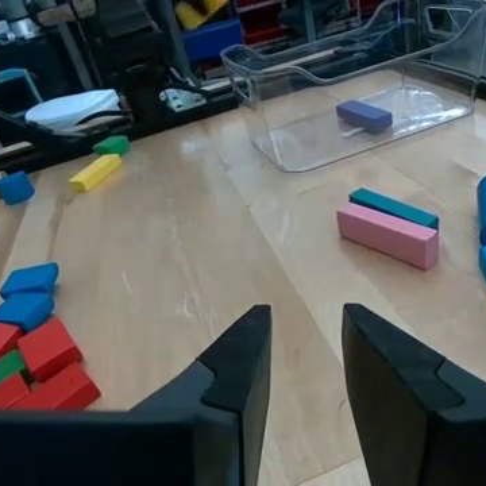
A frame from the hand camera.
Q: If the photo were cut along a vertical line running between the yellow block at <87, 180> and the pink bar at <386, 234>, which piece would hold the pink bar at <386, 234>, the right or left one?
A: right
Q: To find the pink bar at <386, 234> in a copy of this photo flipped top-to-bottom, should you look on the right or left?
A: right
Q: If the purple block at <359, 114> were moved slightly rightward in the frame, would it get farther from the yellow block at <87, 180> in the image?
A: yes
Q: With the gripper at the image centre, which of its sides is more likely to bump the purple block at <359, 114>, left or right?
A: right
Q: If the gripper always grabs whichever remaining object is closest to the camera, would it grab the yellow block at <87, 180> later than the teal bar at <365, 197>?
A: yes
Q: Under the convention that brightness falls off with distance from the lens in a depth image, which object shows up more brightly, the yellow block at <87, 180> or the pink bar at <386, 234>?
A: the pink bar
